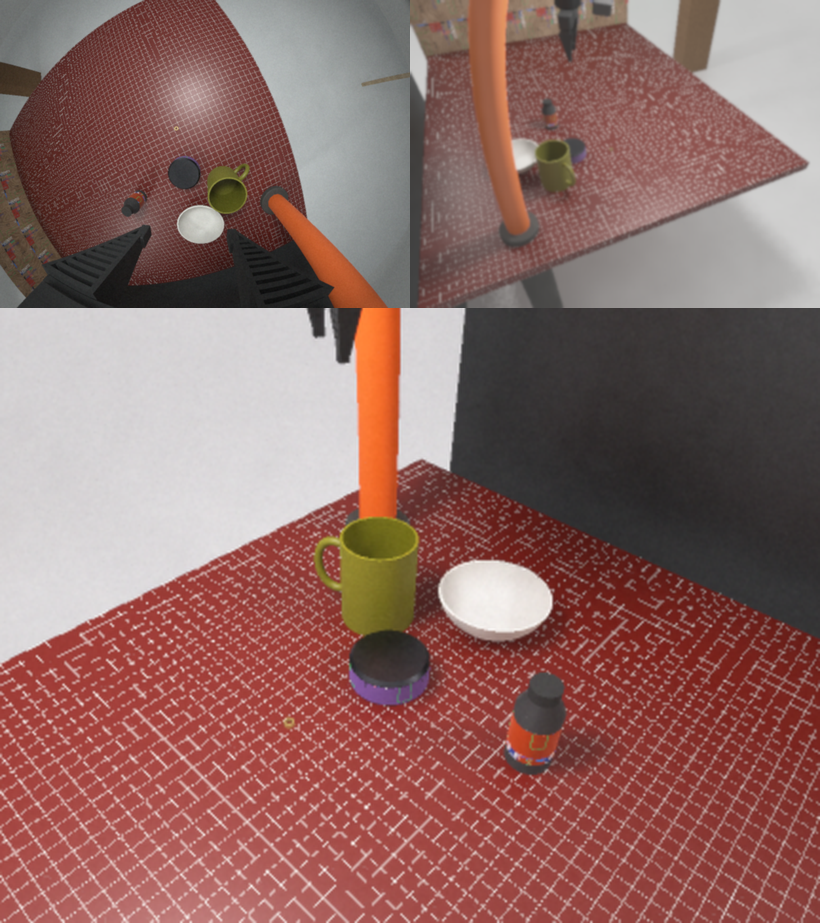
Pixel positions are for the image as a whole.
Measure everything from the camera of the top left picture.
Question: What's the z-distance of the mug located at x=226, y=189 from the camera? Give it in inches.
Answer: roughly 17 inches

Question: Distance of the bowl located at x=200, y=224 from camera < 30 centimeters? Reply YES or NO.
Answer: NO

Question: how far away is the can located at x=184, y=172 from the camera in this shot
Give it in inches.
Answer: roughly 16 inches

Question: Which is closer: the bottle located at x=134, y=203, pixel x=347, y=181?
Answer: the bottle located at x=134, y=203

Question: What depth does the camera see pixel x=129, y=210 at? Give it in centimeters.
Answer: roughly 35 centimeters

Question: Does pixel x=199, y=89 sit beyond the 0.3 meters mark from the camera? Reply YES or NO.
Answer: YES

